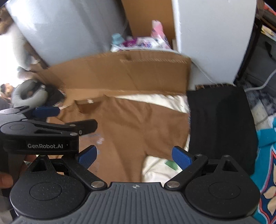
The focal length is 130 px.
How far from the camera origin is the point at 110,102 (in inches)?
24.20

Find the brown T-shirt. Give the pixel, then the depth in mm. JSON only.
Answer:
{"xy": [130, 124], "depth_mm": 538}

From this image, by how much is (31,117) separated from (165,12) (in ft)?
2.327

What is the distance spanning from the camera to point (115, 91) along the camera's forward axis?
664mm

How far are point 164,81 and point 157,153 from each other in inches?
10.96

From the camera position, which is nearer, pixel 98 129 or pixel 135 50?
pixel 135 50

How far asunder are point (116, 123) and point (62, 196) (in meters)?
0.513

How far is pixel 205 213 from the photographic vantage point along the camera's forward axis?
0.118 ft

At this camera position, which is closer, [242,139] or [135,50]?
[242,139]

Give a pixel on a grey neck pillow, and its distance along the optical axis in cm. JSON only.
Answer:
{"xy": [29, 95], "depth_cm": 68.6}

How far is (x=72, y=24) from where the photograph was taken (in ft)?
1.286

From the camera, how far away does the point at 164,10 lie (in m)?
0.485

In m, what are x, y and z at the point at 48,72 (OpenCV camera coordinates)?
(-0.558, -0.281, 0.649)

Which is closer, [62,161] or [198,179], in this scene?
[198,179]

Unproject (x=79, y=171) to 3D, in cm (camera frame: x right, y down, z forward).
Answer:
(-3.4, 3.2, 6.8)

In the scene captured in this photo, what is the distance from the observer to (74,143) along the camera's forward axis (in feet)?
0.293

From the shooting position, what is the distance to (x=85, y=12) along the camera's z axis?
362 millimetres

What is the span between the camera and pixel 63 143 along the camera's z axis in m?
0.087

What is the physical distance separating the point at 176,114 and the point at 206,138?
0.571ft
